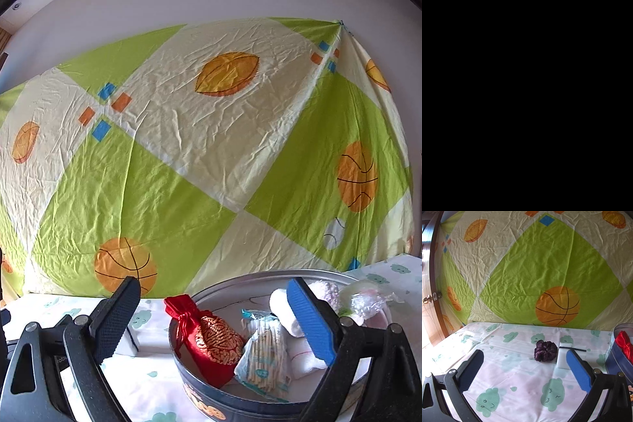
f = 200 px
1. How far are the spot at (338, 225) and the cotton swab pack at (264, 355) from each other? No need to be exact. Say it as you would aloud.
Thirty-five centimetres.
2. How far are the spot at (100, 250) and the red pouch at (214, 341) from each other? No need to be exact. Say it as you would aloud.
Thirty-one centimetres.
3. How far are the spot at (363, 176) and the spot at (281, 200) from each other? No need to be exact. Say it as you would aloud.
Twenty-three centimetres.
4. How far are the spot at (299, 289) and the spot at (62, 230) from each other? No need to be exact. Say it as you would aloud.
Forty-seven centimetres.
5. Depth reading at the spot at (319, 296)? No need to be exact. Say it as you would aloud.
Eighteen centimetres.
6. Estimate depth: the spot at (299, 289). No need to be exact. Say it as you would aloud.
Nine centimetres.
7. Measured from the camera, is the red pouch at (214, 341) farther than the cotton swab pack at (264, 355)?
Yes.
